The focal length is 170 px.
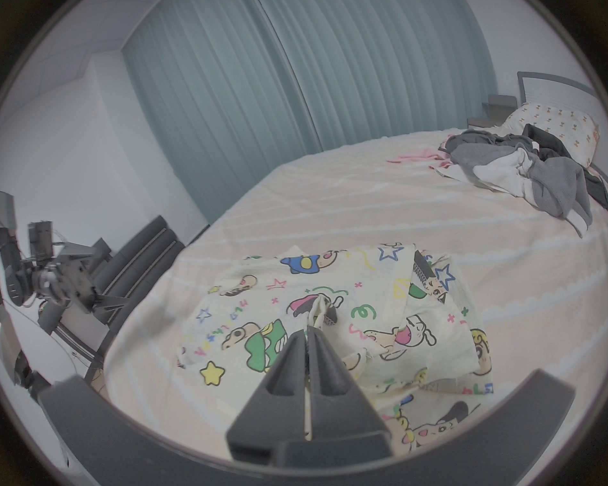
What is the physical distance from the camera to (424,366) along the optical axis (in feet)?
0.291

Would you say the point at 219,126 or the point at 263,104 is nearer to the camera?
the point at 263,104

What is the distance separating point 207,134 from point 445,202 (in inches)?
72.91

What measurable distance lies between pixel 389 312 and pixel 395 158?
1.799ft

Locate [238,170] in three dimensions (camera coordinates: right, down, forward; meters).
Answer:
(-0.655, -0.729, 1.524)

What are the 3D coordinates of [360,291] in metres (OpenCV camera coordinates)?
(0.054, 0.045, 0.150)

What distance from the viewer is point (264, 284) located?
0.636ft

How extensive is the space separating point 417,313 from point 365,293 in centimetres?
5.3

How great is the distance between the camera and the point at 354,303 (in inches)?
5.66

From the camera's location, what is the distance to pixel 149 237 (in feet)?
4.301

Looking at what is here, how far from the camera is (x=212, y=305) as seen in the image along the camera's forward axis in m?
0.185

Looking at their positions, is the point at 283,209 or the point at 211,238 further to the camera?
the point at 211,238

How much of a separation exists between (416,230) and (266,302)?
23.2 cm

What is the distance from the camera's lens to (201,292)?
0.966 ft

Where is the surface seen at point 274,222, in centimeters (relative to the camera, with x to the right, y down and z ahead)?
(-7.4, -5.2, 41.6)

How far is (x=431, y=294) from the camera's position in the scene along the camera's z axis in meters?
0.134

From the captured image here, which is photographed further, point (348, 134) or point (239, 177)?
point (239, 177)

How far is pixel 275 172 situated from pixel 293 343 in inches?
43.51

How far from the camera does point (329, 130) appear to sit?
1.149 meters

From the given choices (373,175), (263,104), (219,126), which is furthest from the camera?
(219,126)

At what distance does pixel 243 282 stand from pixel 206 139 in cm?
177.1

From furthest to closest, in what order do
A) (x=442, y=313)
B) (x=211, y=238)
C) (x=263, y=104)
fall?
(x=263, y=104)
(x=211, y=238)
(x=442, y=313)

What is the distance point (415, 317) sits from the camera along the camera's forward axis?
0.417 ft
